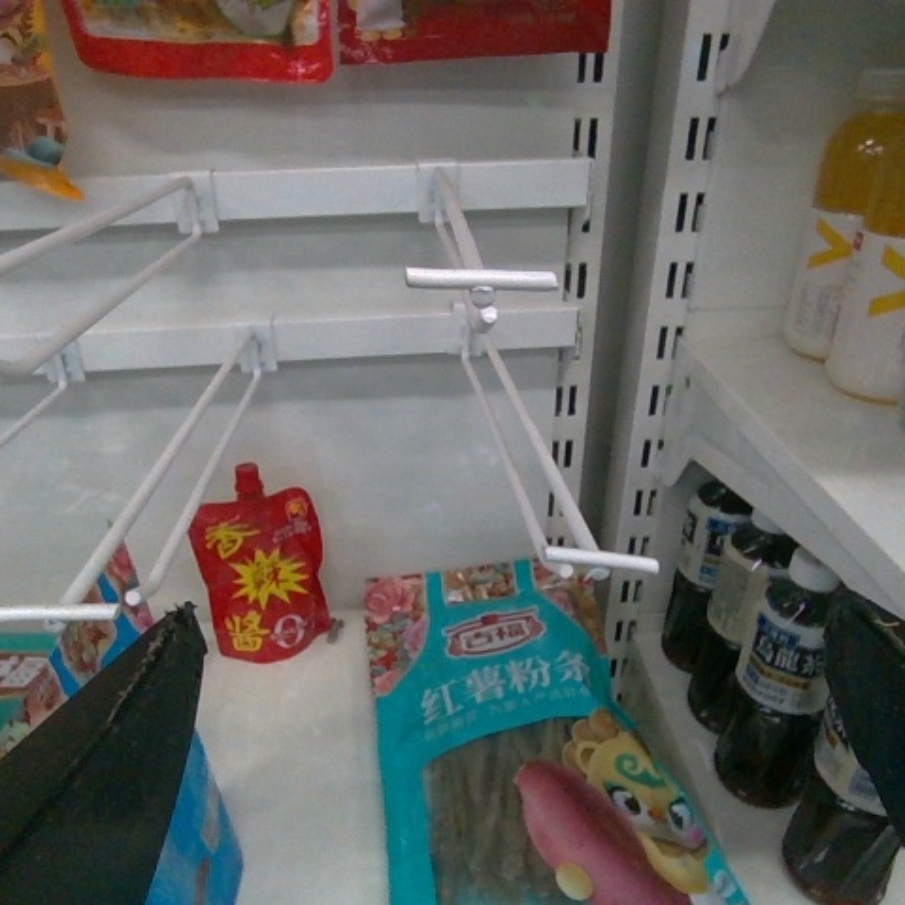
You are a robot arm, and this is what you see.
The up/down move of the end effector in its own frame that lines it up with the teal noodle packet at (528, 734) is 329 millimeters down.
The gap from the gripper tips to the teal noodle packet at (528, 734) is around 424 millimeters.
